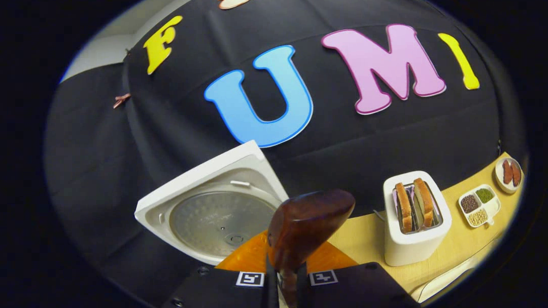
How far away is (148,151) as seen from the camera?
511 millimetres

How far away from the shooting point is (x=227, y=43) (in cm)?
40.7

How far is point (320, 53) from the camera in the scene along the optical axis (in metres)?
0.37

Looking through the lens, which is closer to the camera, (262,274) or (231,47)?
(262,274)

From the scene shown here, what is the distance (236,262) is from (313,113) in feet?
1.42

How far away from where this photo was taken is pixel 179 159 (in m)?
0.53

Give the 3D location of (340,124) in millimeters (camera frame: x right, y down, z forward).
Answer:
(186, -94, 428)

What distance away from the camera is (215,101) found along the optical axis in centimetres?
47.6

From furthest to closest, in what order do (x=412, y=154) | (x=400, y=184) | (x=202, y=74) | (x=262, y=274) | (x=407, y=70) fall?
(x=202, y=74) → (x=412, y=154) → (x=407, y=70) → (x=400, y=184) → (x=262, y=274)

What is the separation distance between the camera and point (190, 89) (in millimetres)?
467

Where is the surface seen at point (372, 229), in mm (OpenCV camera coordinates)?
(296, 262, 383)

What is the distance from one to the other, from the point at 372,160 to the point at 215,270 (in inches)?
19.90

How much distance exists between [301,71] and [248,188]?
1.261 ft

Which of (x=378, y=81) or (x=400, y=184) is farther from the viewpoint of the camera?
(x=378, y=81)

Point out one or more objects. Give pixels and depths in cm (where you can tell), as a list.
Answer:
- raised lid (212, 212): 21.5 cm
- wooden spoon (308, 222): 5.8 cm
- white toaster (414, 222)

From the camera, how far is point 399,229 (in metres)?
0.20

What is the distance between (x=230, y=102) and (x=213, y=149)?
0.19 metres

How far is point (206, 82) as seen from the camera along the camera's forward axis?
1.507 feet
